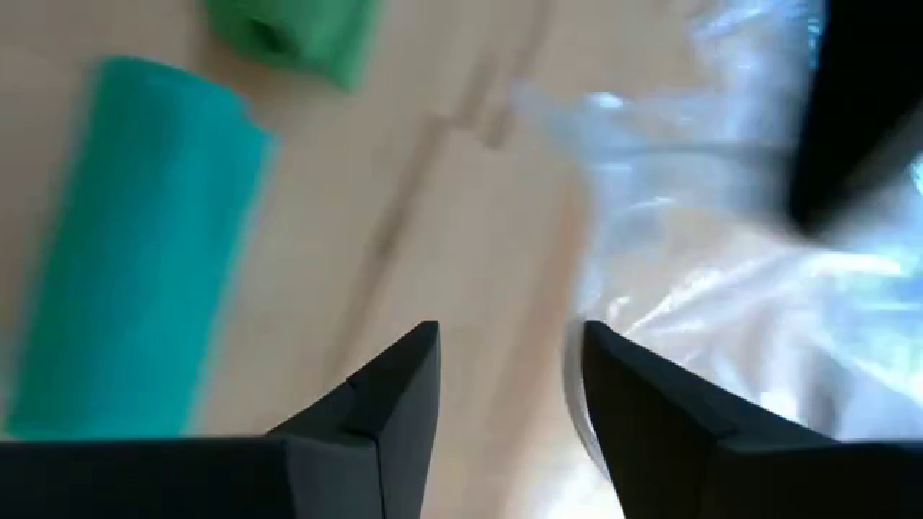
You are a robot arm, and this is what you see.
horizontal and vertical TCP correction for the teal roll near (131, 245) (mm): 102 to the left, 16 up
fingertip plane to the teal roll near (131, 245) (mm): 22
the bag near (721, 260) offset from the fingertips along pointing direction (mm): 234
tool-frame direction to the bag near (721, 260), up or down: down
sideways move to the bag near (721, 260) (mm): 180 to the right
